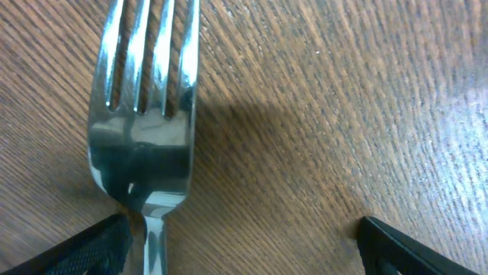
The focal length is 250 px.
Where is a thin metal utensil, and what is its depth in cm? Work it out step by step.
Pixel: (139, 144)
Edge pixels: (88, 132), (193, 138)
Span in pixels = sqrt((193 - 88)^2 + (138 - 132)^2) = 105 px
Actual span ≈ 3.0 cm
Depth = focal length * actual span / span in pixels = 250 * 3.0 / 105 = 7.1 cm
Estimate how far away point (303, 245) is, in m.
0.10
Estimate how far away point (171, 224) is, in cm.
9.5
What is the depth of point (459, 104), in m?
0.07
